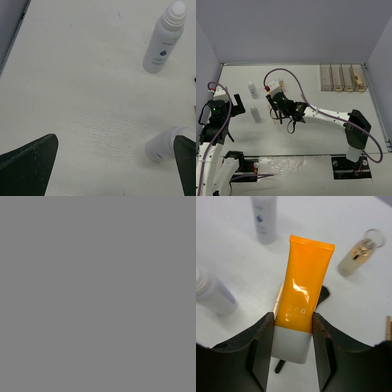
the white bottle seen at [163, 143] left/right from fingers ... 0.057 m to the right
